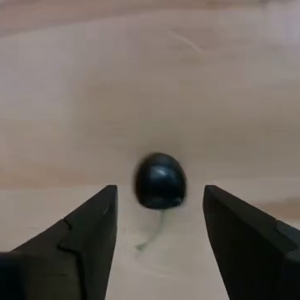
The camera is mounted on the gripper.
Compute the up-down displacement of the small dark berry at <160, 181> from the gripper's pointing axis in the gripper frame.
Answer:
up by 0.3cm
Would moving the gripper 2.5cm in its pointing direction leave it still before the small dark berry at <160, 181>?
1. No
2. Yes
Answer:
1. No
